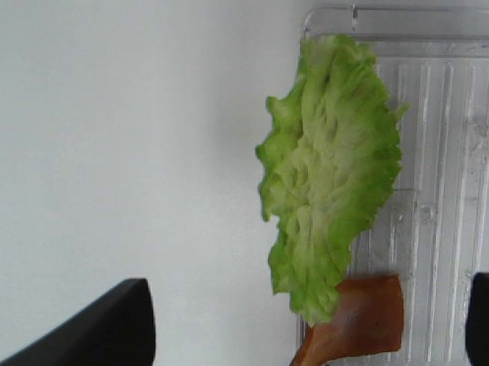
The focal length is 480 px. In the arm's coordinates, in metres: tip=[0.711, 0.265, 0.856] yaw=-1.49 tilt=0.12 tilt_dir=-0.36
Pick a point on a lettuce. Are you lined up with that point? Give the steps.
Lettuce: pixel (331, 173)
Where the gripper would land: (299, 237)
Error right in the image ~ 0.016 m
Error up in the image ~ 0.012 m
Image right, in the arm's axes = (cos(yaw), sin(yaw)) = (cos(-1.49), sin(-1.49)) = (0.081, -0.997)
Image up, in the arm's axes = (-sin(yaw), cos(yaw)) = (0.997, 0.081)
Move = error right * image right + error up * image up = 0.016 * (0.081, -0.997) + 0.012 * (0.997, 0.081) = (0.013, -0.015) m
Target = tip + move = (0.711, 0.265) + (0.013, -0.015) = (0.724, 0.250) m
Distance to move = sqrt(0.013**2 + (-0.015)**2) = 0.01985 m
Lined up (within 0.02 m)? 0.01985 < 0.02, so yes
